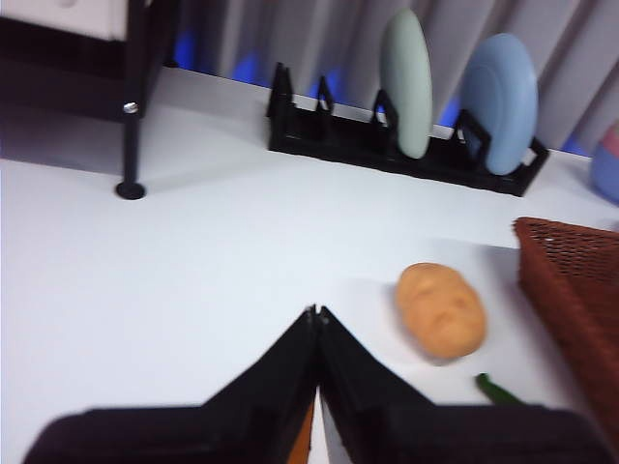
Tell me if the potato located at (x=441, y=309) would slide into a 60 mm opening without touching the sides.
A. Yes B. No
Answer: B
